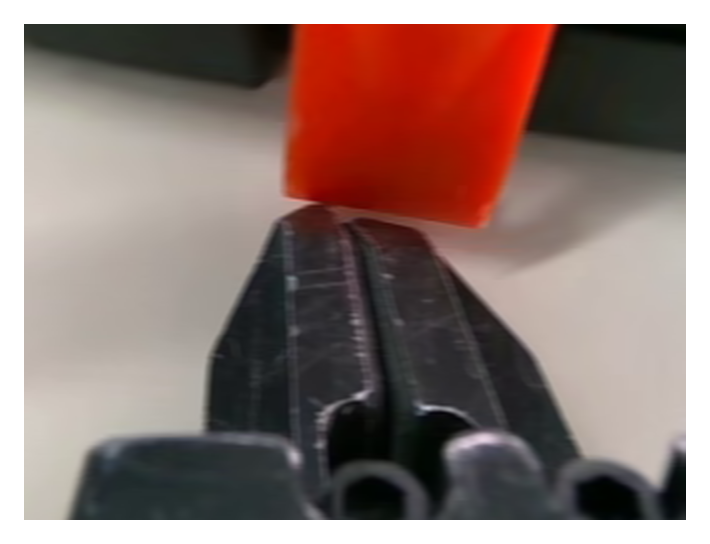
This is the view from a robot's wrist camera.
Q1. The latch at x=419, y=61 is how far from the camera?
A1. 7.8 centimetres

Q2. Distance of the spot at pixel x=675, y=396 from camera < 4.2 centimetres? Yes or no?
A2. no

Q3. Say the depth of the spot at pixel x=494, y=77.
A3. 8.0 centimetres

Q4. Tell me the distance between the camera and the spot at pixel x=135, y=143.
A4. 10.7 centimetres

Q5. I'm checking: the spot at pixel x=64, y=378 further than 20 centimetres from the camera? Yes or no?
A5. no

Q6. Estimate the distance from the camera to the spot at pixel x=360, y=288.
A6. 7.8 centimetres

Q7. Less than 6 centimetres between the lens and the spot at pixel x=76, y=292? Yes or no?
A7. no

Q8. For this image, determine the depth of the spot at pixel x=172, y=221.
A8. 10.1 centimetres

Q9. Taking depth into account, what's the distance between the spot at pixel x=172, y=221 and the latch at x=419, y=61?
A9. 4.1 centimetres

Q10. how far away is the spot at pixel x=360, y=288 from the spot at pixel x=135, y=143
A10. 4.7 centimetres

